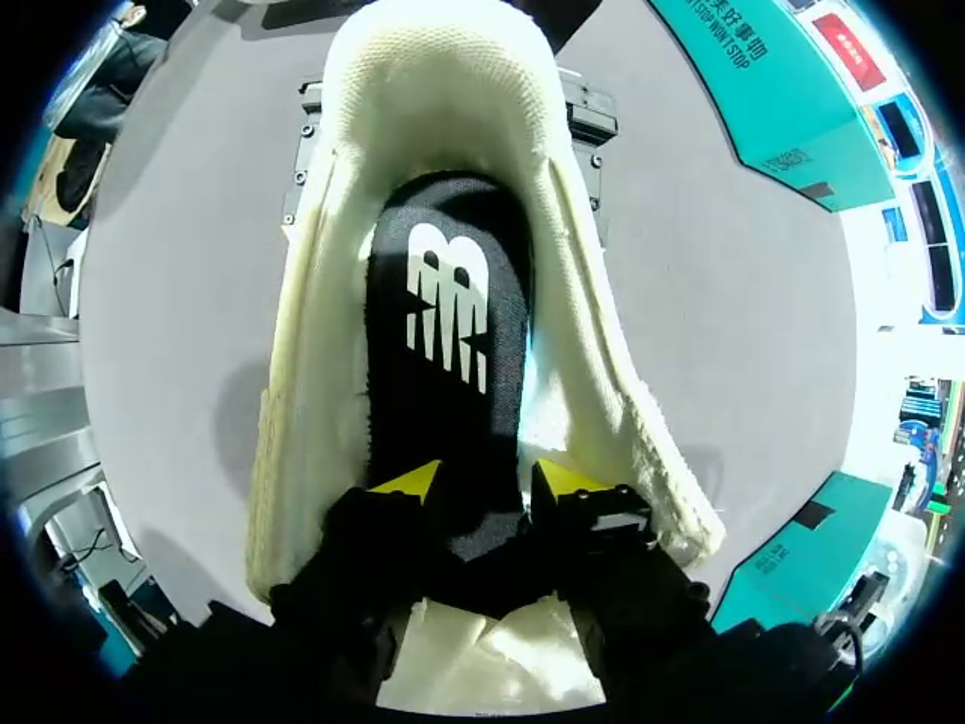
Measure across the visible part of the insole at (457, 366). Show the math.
Real span ≈ 5.3 cm
Edges: (369, 362), (522, 369)
Span in the image = sqrt((522 - 369)^2 + (369 - 362)^2) = 153 px
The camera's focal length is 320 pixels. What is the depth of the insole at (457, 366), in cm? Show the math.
Distance from the camera = focal length * real span / span in the image = 320 * 5.3 / 153 = 11.1 cm
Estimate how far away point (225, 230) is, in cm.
12.8
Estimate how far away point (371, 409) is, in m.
0.10
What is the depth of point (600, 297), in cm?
6.4
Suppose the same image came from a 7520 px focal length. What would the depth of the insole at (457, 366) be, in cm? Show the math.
Distance from the camera = focal length * real span / span in the image = 7520 * 5.3 / 153 = 260.5 cm
